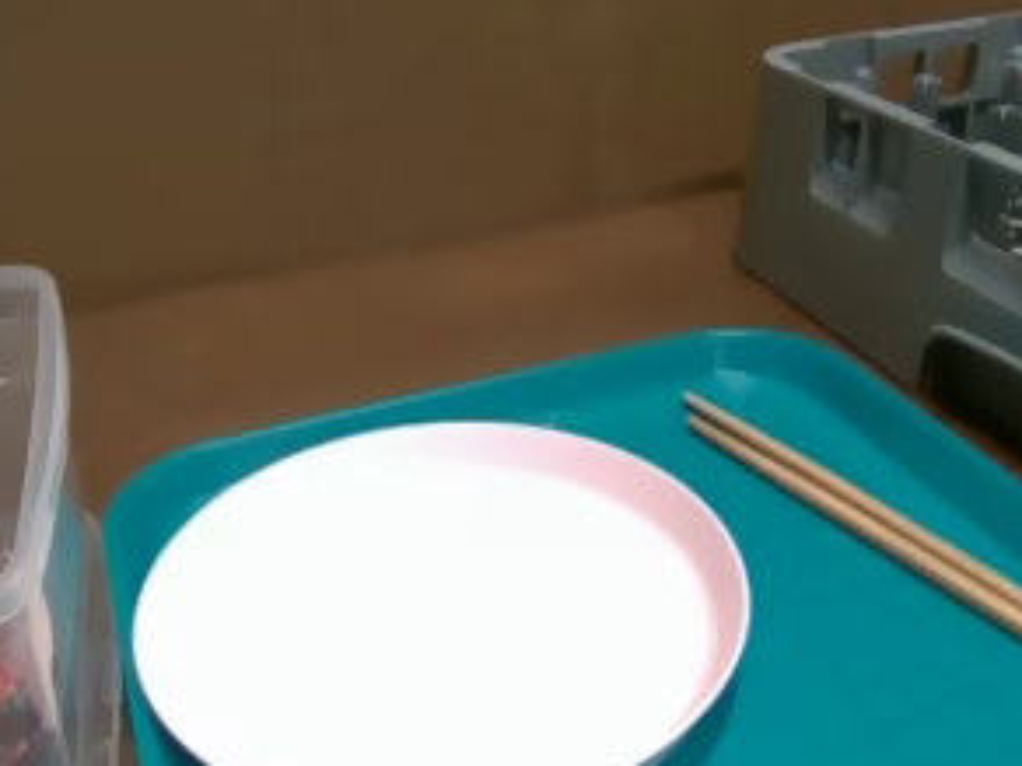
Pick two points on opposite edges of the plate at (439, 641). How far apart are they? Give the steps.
Real size ≈ 18.2 cm
Opposite edges: (134, 631), (743, 631)
Size in pixels = 743 - 134 = 609 px
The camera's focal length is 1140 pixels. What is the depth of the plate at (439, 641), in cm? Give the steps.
Depth = focal length × real size / size in pixels = 1140 × 18.2 / 609 = 34.1 cm
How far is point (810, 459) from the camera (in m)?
0.43
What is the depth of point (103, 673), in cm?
33.6
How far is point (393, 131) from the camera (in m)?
0.59
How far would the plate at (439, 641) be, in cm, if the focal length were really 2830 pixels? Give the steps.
Depth = focal length × real size / size in pixels = 2830 × 18.2 / 609 = 84.6 cm
